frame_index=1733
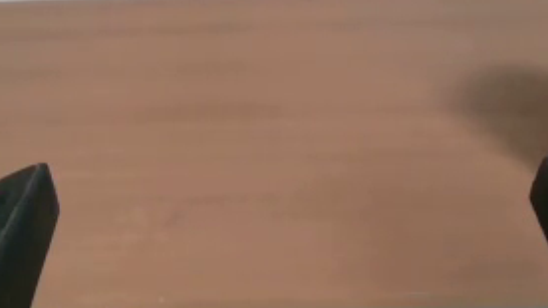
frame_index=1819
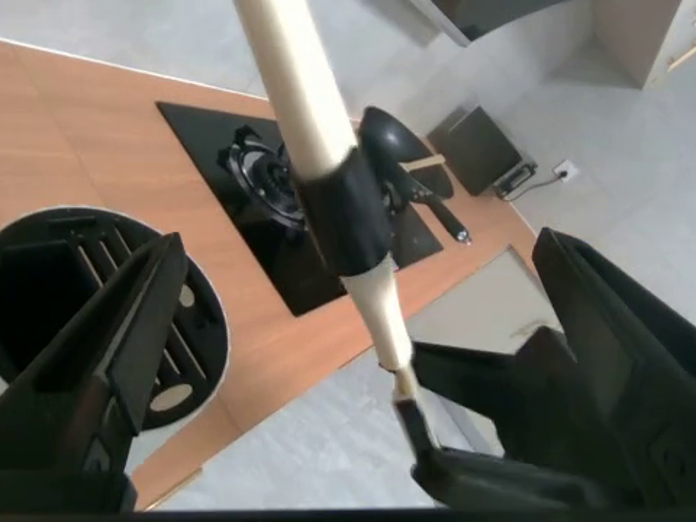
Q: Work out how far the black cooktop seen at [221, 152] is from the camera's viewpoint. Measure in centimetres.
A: Somewhere near 81.0 centimetres.
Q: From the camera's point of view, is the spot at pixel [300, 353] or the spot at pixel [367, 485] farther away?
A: The spot at pixel [367, 485] is more distant.
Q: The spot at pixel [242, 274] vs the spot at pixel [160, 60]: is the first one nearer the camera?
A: Yes.
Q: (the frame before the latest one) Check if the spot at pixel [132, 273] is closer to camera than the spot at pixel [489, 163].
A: Yes.
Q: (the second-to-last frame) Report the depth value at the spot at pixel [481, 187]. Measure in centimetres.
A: Approximately 55.0 centimetres.
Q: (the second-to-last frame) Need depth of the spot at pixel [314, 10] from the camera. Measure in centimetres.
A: About 89.8 centimetres.
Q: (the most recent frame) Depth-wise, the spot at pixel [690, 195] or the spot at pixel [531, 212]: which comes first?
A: The spot at pixel [690, 195] is nearer.
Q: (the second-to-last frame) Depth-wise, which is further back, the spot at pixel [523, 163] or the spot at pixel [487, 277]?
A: the spot at pixel [523, 163]
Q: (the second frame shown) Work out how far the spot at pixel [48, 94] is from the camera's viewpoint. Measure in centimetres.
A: About 59.2 centimetres.
